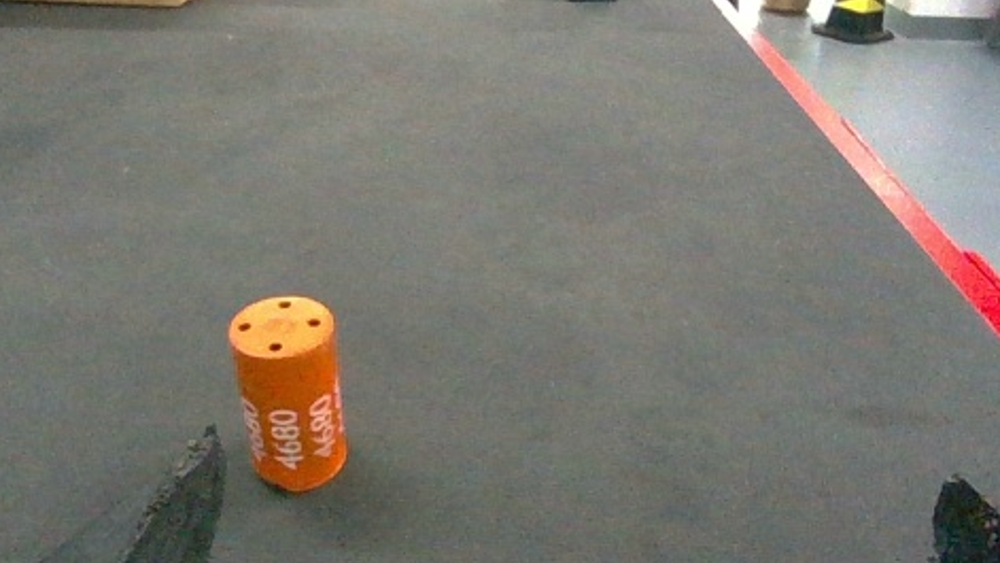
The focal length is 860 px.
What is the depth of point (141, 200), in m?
0.656
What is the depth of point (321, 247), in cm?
59.5
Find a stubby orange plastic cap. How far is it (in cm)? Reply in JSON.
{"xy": [289, 389], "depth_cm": 35.9}
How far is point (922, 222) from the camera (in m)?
0.657
